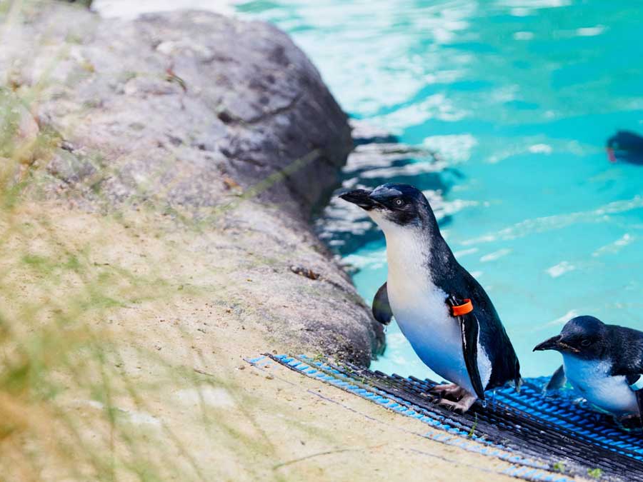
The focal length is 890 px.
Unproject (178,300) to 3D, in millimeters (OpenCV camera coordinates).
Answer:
(-612, 254, 3788)

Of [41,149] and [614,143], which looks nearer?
[41,149]

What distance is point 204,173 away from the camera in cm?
565

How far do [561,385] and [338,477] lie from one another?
2085 millimetres

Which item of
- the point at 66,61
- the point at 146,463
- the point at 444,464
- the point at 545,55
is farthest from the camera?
the point at 545,55

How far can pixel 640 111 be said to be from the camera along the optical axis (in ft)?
28.5

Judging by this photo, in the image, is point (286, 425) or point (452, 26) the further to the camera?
point (452, 26)

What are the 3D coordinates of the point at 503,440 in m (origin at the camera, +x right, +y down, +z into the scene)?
(0.63, 0.70, 3.09)

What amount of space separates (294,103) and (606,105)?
3.48 metres

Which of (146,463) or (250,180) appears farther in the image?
(250,180)

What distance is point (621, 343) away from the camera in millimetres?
3883

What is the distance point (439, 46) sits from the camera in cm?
1056

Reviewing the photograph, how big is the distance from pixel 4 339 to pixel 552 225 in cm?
548

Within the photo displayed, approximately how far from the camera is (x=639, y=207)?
7155 millimetres

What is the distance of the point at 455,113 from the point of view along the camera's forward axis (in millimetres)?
8852

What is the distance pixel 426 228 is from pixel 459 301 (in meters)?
0.31

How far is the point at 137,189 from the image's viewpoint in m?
5.03

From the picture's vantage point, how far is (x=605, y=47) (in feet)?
32.9

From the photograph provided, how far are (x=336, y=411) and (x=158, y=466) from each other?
0.84 m

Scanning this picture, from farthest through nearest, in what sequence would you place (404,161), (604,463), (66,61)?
1. (404,161)
2. (66,61)
3. (604,463)

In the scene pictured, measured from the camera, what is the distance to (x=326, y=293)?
4482 millimetres

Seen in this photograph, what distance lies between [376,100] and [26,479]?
7600 millimetres

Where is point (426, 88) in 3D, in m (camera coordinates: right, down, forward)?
(1.12, -1.63, 9.45)
